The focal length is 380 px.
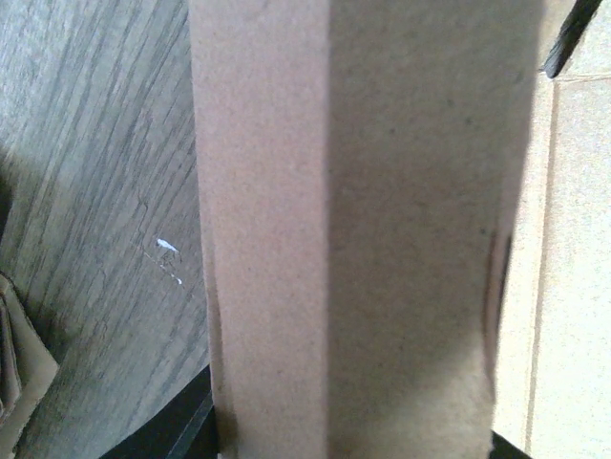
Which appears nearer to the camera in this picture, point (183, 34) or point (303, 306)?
point (303, 306)

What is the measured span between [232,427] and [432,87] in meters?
0.067

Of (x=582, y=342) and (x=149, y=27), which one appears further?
(x=149, y=27)

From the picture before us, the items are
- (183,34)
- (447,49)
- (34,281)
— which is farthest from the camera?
(34,281)

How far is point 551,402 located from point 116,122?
20.9 centimetres

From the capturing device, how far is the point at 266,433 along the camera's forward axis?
0.066m

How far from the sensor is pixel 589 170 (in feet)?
0.384

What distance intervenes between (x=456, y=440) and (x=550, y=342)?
99mm

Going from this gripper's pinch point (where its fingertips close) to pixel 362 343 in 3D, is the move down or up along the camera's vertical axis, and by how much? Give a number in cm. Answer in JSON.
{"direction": "up", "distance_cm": 1.9}

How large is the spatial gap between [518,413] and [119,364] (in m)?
0.184

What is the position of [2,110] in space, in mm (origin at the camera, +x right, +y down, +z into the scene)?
(-158, -63, 190)

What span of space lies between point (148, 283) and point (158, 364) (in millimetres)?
41

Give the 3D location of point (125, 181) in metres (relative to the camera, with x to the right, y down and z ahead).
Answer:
(-0.086, -0.024, 0.173)

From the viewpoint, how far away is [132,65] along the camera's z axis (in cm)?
16.3

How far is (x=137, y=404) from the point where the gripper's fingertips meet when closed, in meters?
0.143

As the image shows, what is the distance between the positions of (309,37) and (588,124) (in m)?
0.109

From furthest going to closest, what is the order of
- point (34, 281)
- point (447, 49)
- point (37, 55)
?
1. point (34, 281)
2. point (37, 55)
3. point (447, 49)

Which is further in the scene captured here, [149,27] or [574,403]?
[149,27]

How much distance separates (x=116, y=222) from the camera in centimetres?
17.9

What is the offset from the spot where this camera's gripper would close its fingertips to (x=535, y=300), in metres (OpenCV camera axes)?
(0.077, -0.011, 0.032)

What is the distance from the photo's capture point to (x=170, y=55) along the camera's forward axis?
0.157m

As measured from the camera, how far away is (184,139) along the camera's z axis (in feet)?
0.527

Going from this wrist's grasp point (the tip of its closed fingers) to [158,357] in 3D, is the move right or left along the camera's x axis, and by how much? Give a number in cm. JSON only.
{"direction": "left", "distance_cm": 7.5}

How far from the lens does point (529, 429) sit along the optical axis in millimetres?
135

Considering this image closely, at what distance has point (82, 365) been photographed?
0.657 feet

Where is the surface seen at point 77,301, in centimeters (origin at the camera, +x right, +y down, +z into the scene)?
(-12.1, 3.6, 19.4)

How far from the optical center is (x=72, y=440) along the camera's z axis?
0.694ft
